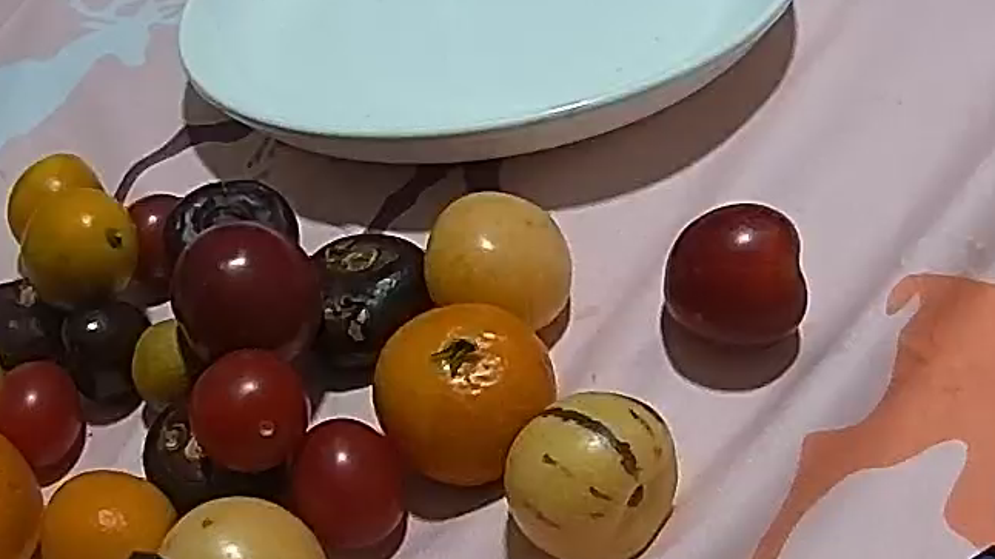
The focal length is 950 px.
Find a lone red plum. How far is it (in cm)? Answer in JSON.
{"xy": [737, 271], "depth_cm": 23.9}
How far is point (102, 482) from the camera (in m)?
0.208
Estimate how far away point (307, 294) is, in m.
0.238
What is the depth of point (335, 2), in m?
0.406
